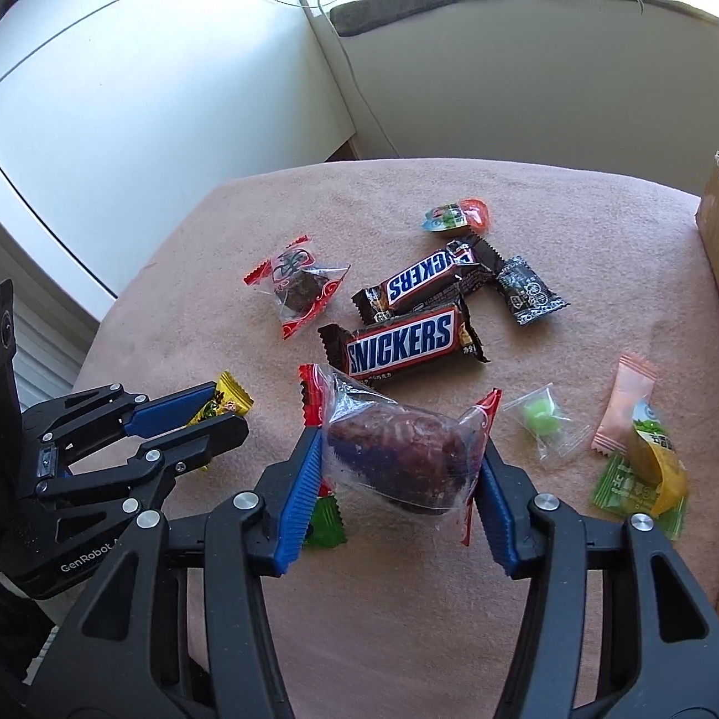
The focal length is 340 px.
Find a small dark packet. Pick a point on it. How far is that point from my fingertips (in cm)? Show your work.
Where the fingertips would meet: pixel (394, 442), depth ≈ 12.9 cm
Small dark packet: pixel (373, 353), depth ≈ 15.4 cm
Ahead = object depth − fingertip depth = 15.4 − 12.9 = 2.5 cm
Right of the fingertips ≈ -1.0 cm
Down from the fingertips ≈ -3.4 cm
Straight-line distance = √(ahead² + right² + down²) = √(2.5² + (-1.0)² + (-3.4)²) = 4.3 cm
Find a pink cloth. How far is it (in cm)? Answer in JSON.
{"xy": [400, 620], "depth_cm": 10.5}
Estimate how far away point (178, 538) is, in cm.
6.2
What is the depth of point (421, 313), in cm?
15.4
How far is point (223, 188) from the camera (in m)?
0.404
